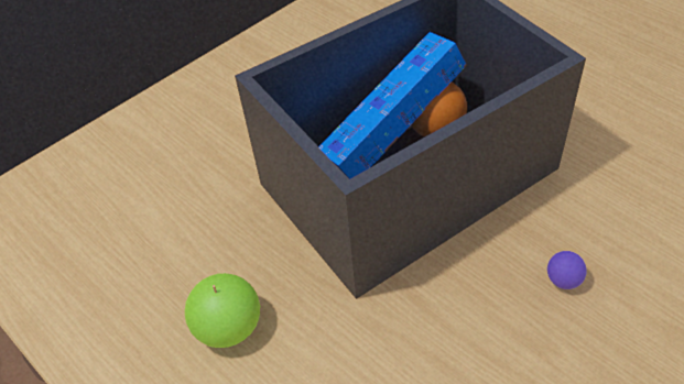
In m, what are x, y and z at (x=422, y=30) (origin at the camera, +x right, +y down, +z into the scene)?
(0.095, -0.192, 0.809)

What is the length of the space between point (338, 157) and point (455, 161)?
0.150m

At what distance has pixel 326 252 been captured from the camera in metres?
0.733

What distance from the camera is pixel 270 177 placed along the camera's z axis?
781mm

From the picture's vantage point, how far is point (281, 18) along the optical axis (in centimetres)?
105.1

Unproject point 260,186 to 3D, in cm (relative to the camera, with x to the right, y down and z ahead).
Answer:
(-9.7, -0.7, 83.4)

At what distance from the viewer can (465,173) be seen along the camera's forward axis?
2.271ft

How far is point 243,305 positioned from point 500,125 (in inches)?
11.95

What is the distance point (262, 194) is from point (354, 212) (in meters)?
0.233

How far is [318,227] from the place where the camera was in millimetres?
712

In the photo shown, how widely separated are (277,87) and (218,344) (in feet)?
0.879

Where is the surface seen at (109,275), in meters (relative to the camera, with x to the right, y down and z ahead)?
(-0.250, 0.090, 0.766)

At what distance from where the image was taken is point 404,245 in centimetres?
71.3

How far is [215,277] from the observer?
67.9cm

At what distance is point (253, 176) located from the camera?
0.845 meters

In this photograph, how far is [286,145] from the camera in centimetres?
67.0
